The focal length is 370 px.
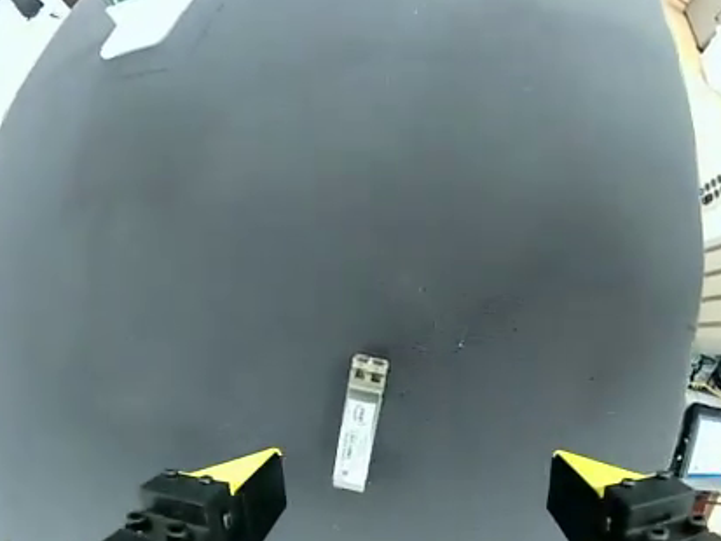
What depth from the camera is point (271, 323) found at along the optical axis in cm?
15.2

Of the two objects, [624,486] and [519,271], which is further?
[519,271]

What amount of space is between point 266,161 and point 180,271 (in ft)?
0.22

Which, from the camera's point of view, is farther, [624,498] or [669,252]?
[669,252]

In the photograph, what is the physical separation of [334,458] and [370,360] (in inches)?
1.77

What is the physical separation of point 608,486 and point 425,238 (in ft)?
0.38

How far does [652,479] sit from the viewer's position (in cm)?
5.9

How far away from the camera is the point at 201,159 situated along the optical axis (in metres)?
0.18

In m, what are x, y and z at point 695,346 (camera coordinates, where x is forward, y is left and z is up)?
(0.123, -0.165, -0.032)

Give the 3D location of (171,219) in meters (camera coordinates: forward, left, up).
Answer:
(0.171, 0.098, 0.029)

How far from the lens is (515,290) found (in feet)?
0.46

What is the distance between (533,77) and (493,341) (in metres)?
0.14

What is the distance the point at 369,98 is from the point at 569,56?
122 mm

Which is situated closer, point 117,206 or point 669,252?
point 669,252

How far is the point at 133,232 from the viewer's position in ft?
0.57

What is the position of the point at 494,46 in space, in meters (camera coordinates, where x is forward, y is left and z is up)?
(0.170, -0.069, 0.130)

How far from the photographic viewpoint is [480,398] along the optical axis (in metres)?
0.13

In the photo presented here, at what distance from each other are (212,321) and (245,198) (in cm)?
5.9

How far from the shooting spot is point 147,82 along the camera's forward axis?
0.660 feet

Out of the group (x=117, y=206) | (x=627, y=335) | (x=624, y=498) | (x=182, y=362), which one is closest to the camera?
(x=624, y=498)

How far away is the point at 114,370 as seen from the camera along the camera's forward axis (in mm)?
159

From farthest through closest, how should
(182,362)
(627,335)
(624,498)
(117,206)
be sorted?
(117,206) > (182,362) > (627,335) > (624,498)

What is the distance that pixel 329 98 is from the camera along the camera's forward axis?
0.17 metres
